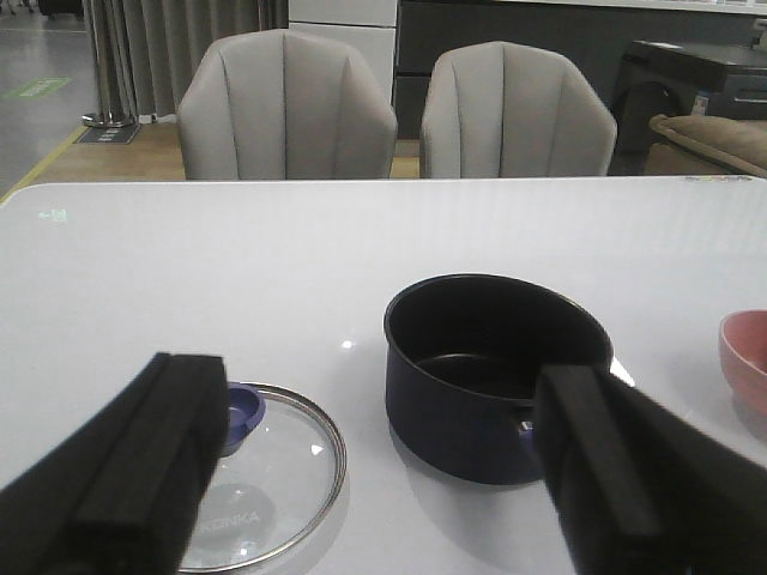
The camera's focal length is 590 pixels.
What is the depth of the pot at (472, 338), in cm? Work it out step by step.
Actual size ≈ 17.1 cm
Edge pixels: (422, 458), (531, 284)
Size in pixels = √((531 − 422)² + (458 − 284)²) = 205 px
Depth = focal length × actual size / size in pixels = 590 × 17.1 / 205 = 49.2 cm
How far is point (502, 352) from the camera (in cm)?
53.2
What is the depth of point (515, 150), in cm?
146.3
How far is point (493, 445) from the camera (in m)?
0.40
